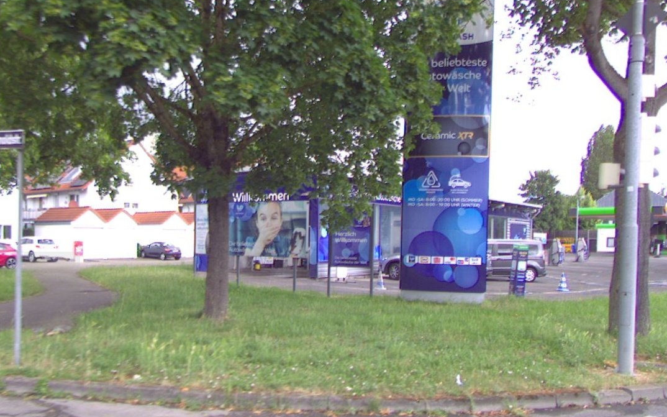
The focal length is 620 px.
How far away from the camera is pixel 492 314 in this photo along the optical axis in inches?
505

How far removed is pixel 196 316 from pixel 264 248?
779cm

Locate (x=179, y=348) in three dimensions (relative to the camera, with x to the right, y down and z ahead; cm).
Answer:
(-187, 164, 725)

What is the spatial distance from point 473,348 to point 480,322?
9.70 feet

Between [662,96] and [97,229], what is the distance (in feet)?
134

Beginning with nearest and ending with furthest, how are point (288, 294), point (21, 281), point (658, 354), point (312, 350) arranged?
point (21, 281) → point (312, 350) → point (658, 354) → point (288, 294)

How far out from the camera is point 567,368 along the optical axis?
25.8 feet

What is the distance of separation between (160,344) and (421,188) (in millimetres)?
10482

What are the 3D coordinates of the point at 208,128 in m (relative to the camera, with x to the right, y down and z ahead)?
(-1.91, -1.19, 9.39)

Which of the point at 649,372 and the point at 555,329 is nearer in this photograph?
the point at 649,372

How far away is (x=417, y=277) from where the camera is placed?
1604cm

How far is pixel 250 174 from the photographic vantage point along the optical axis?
1407 cm

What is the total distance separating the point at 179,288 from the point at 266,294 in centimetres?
224

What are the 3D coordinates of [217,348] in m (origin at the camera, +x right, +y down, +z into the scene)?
(-1.36, 1.59, 7.11)

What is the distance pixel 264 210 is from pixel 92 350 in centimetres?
1048

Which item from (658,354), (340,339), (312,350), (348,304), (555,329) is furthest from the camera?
(348,304)

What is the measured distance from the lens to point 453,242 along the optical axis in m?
15.9

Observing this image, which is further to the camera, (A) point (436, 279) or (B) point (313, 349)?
(A) point (436, 279)

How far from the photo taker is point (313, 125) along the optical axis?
10.8m

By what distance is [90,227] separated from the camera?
44.0 meters

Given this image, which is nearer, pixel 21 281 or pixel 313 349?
pixel 21 281

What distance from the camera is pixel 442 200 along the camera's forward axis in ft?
52.5

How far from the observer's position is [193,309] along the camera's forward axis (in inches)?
400
